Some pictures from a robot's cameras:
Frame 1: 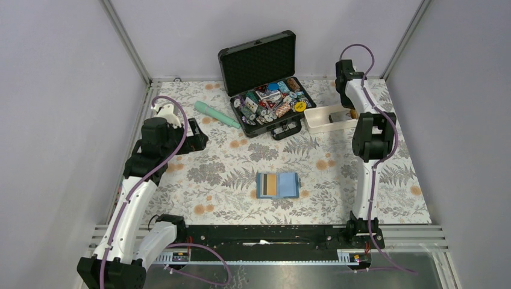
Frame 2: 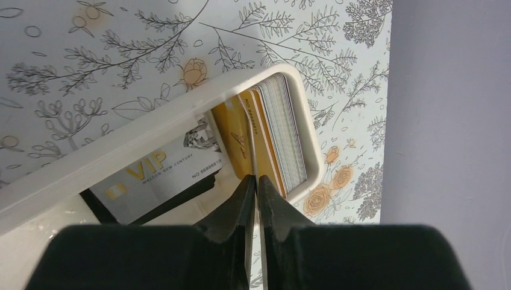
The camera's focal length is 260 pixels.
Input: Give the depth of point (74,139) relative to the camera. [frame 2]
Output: 16.4 cm
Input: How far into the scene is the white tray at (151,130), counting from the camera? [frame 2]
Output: 13.1 cm
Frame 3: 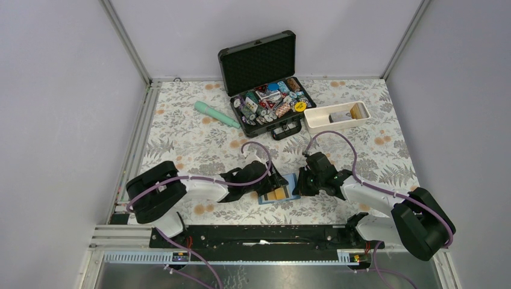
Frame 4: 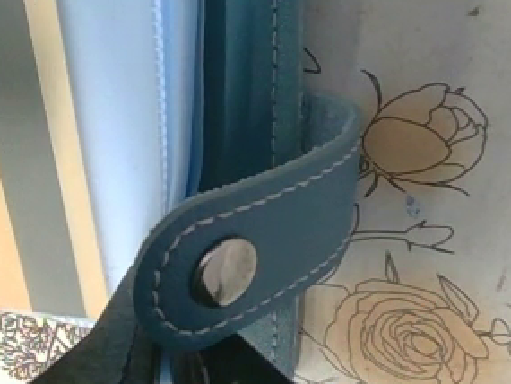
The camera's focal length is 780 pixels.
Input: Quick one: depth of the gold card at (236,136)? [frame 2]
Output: 17.7 cm
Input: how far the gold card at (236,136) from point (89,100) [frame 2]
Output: 9.5 cm
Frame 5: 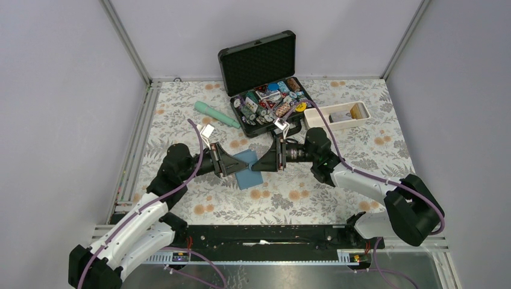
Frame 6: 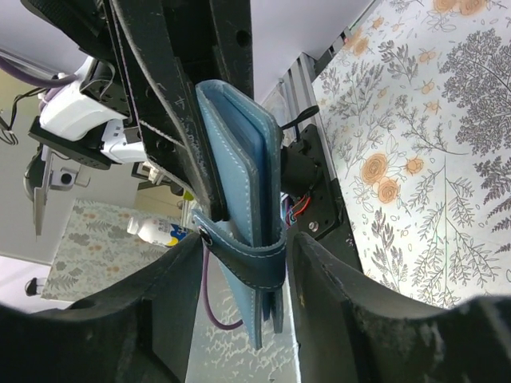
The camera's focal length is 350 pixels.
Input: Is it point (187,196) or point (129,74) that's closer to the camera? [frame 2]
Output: Point (129,74)
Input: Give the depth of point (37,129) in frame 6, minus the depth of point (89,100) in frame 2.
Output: 28.8 cm
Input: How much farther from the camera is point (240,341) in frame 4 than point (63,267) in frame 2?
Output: 7.1 cm
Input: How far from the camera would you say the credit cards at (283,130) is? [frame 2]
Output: 16.8 cm
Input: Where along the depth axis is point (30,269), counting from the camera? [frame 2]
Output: 16.8 cm
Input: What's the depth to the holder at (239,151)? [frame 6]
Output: 11.2 cm
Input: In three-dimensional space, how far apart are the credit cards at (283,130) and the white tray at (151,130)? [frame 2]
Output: 8.0 cm
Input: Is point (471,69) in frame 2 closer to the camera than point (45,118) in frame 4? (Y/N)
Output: N
